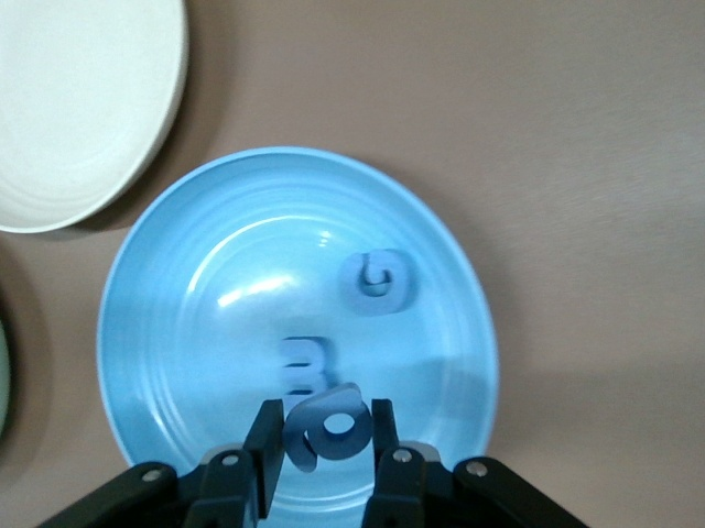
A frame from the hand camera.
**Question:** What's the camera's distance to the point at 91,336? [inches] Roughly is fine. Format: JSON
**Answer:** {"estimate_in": 10}

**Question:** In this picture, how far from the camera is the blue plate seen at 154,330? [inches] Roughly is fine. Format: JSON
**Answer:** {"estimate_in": 9}

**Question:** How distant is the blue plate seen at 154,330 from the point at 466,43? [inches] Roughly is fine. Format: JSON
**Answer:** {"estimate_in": 8}

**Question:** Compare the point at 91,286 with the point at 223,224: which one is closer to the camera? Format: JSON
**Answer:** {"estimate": "point at 223,224"}

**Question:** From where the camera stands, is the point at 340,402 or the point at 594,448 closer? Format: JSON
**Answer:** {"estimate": "point at 340,402"}

